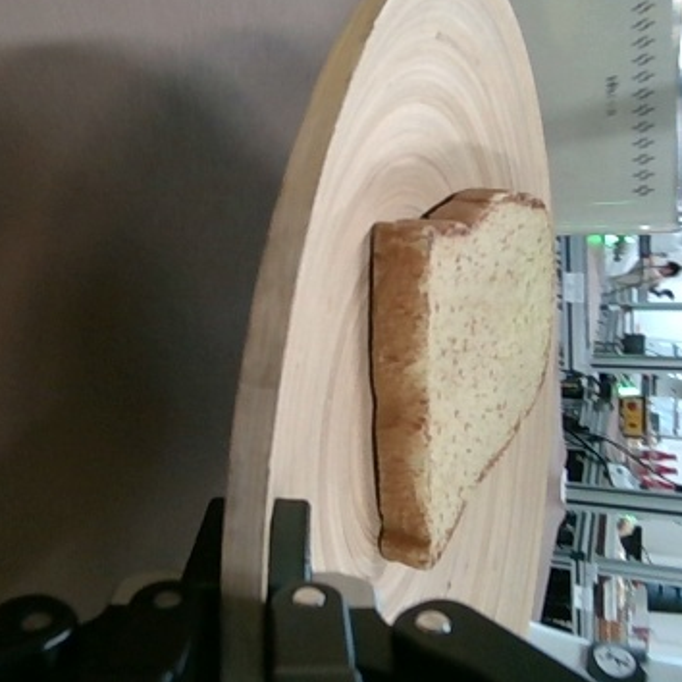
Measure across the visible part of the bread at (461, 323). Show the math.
True size ≈ 11.2 cm
Edge pixels: (461, 191), (461, 519)
Size in the image = 519 - 191 = 328 px
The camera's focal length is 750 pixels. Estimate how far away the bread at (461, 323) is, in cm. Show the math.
Distance from the camera = focal length × true size / size in the image = 750 × 11.2 / 328 = 25.6 cm
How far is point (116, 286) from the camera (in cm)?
22.7
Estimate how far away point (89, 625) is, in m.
0.119
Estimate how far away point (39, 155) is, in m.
0.199
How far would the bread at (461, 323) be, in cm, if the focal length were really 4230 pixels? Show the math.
Distance from the camera = focal length × true size / size in the image = 4230 × 11.2 / 328 = 144.4 cm
